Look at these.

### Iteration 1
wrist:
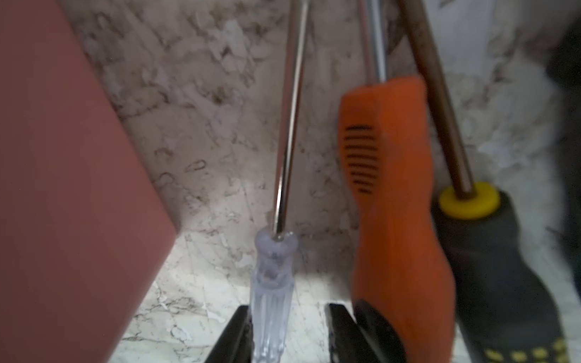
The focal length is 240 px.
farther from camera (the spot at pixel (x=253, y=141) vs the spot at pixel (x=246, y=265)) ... the spot at pixel (x=246, y=265)
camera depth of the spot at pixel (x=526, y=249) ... 8.3 cm
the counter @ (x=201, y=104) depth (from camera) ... 7.4 cm

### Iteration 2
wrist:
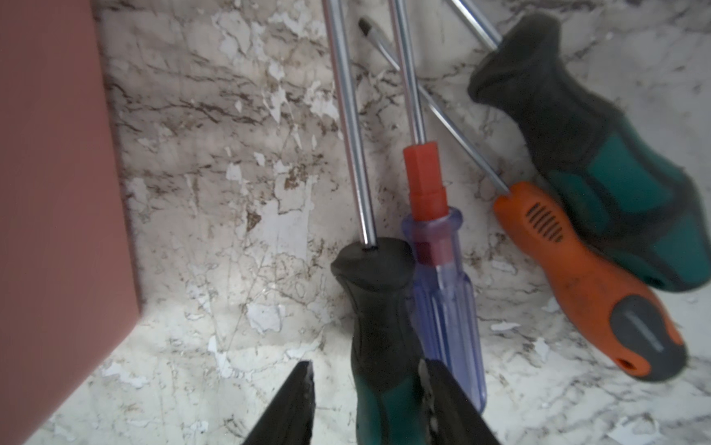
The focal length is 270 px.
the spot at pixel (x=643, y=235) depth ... 7.8 cm
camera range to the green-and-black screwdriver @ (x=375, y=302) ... 8.5 cm

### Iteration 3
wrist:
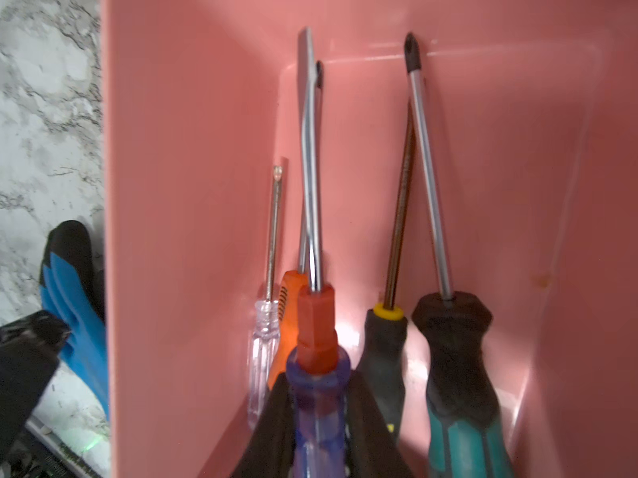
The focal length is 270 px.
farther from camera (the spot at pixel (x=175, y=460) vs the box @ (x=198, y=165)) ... the spot at pixel (x=175, y=460)
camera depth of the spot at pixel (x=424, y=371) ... 13.4 cm

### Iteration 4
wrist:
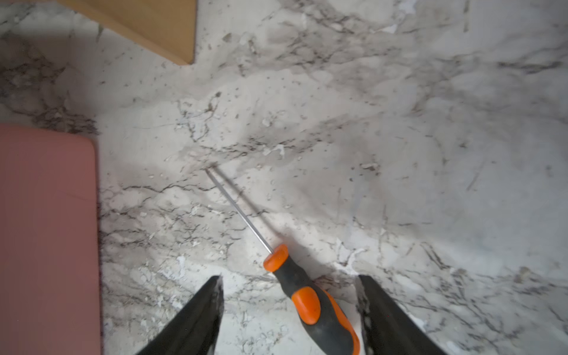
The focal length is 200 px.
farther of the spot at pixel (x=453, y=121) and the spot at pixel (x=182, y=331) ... the spot at pixel (x=453, y=121)
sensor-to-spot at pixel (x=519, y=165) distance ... 11.5 cm
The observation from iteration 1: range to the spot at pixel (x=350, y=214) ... 8.5 cm
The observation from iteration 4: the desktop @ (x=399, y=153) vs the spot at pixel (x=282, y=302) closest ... the desktop @ (x=399, y=153)
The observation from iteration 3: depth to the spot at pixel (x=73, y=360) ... 20.0 cm
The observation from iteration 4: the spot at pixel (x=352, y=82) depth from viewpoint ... 12.4 cm
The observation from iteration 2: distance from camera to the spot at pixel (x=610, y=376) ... 11.8 cm
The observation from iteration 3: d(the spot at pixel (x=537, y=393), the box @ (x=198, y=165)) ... 16.6 cm
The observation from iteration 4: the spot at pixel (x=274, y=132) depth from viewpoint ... 13.5 cm
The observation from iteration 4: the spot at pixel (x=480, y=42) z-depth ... 11.2 cm
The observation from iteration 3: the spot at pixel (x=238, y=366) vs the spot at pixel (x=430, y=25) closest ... the spot at pixel (x=430, y=25)
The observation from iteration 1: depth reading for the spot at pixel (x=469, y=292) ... 7.0 cm
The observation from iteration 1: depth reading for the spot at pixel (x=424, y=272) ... 6.3 cm
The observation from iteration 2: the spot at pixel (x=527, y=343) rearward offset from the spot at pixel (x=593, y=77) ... 2.4 cm
